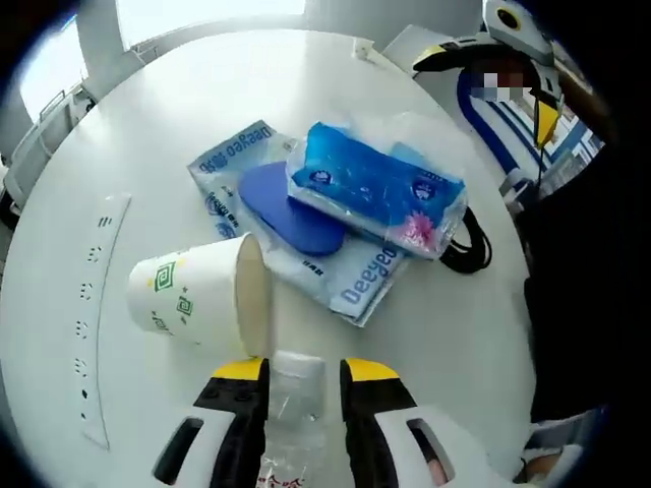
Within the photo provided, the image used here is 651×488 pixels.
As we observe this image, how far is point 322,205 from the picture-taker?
0.166m

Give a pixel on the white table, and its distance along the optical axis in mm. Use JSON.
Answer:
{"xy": [203, 102], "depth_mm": 279}

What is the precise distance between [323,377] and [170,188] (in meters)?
0.248

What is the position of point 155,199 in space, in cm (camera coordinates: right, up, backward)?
(-18.2, 6.8, -19.3)

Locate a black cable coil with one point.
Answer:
[468,244]

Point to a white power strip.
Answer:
(85, 325)

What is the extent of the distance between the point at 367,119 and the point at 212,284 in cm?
32.2

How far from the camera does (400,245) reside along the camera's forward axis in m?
0.155

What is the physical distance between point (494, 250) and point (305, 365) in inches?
10.59

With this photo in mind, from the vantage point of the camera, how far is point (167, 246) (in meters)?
0.174

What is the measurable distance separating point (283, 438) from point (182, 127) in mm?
409

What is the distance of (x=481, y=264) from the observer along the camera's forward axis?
0.628ft

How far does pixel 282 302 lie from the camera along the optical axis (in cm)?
16.6

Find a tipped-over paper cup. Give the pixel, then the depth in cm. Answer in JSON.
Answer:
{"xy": [197, 296], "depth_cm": 9.6}

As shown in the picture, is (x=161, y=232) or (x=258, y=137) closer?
(x=161, y=232)

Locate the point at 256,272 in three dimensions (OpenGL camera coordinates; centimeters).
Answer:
(-3.6, -0.9, -13.2)

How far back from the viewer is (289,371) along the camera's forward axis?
0.480 feet

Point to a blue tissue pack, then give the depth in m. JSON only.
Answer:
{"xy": [371, 188], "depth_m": 0.156}

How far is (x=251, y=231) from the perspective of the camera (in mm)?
173

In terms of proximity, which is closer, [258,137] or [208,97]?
[258,137]

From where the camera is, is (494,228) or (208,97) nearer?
(494,228)

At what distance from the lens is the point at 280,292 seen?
16.9 centimetres

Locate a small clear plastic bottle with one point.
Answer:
(295,391)
